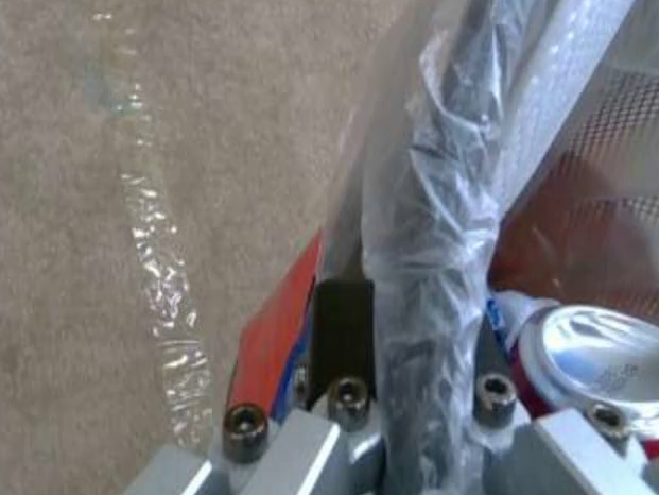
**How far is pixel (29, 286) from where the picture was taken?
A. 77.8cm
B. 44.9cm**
B

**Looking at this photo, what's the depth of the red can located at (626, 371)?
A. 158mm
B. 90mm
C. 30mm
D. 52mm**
A

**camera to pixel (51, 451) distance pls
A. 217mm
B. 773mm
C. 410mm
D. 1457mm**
C

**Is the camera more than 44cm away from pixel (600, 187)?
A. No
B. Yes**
A

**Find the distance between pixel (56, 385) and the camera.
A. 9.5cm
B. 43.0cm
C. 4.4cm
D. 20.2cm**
B

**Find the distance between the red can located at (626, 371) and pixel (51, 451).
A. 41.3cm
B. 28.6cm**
A

